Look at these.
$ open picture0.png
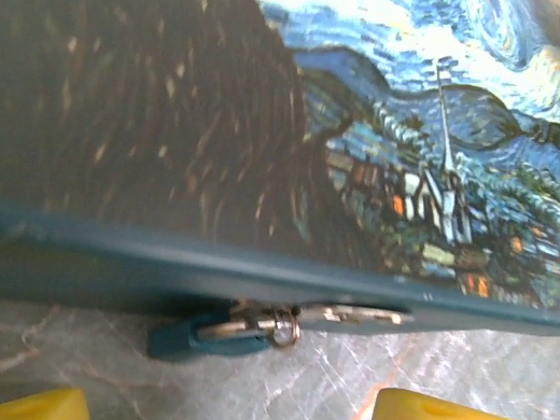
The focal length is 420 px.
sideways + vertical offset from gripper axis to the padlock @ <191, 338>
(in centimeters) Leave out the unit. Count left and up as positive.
+0.9, +1.3
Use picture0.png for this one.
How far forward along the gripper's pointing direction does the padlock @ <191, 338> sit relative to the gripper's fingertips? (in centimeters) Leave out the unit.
0.8
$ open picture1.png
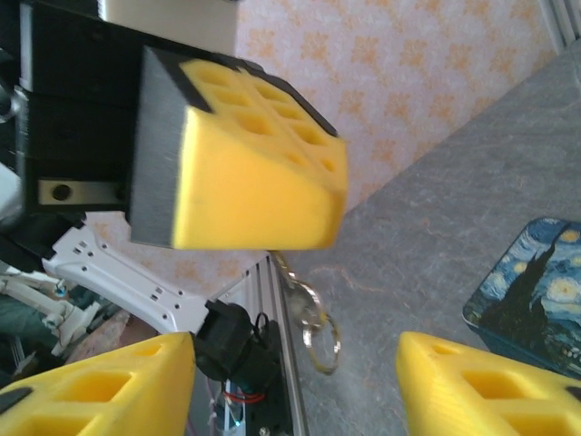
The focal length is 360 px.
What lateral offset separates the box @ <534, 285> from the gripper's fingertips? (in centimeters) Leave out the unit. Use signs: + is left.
-19.9
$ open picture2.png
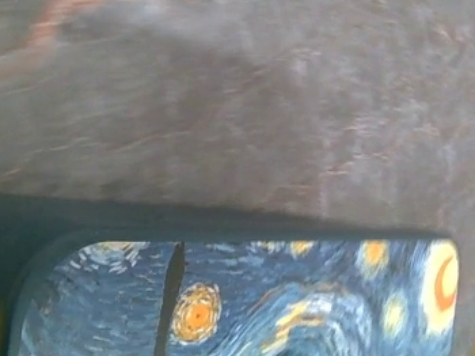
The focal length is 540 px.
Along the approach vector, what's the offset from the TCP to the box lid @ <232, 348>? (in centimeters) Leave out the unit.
1.4
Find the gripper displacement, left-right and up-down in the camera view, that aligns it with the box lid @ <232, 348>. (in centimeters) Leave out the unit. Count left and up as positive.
-0.3, -2.1
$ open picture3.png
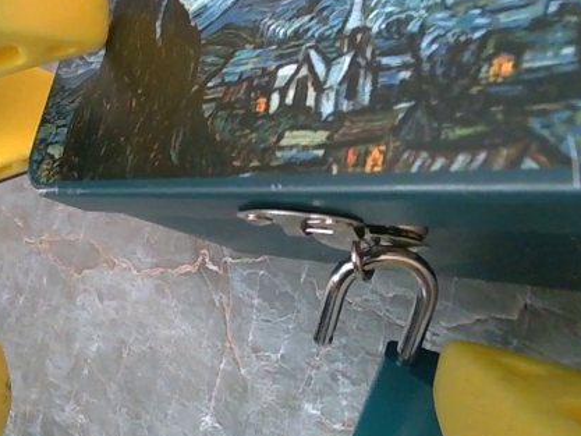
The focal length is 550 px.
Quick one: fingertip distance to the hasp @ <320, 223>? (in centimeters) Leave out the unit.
3.1
